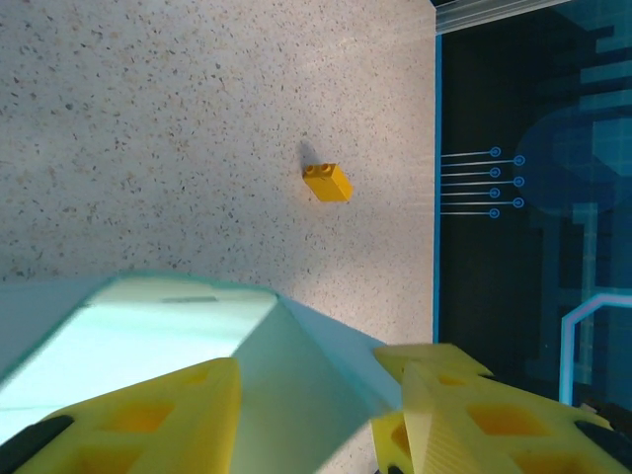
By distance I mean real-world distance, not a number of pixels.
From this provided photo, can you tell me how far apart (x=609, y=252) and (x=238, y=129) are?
619 millimetres

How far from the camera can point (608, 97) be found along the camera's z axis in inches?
23.46

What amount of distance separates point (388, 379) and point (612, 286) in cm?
65.3

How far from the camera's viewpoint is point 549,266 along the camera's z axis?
64.9 centimetres

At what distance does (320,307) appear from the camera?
1.272 feet

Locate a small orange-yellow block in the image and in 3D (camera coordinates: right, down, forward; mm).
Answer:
(327,183), at (10, -49, 352)

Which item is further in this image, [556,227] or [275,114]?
[556,227]

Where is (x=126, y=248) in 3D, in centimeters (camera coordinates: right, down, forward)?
(-10.8, 0.7, 21.9)

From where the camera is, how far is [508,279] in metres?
0.685

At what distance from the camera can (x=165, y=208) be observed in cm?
23.9

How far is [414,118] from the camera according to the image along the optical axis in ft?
1.950

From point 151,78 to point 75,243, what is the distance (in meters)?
0.106

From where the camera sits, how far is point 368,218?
1.556 ft

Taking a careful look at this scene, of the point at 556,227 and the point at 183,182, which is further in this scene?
the point at 556,227

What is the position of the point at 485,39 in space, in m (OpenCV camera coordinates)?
(0.307, -0.358, 0.691)

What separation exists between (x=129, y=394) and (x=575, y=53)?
2.567 ft

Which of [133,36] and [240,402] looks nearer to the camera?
[240,402]

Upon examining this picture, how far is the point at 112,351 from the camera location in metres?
0.193
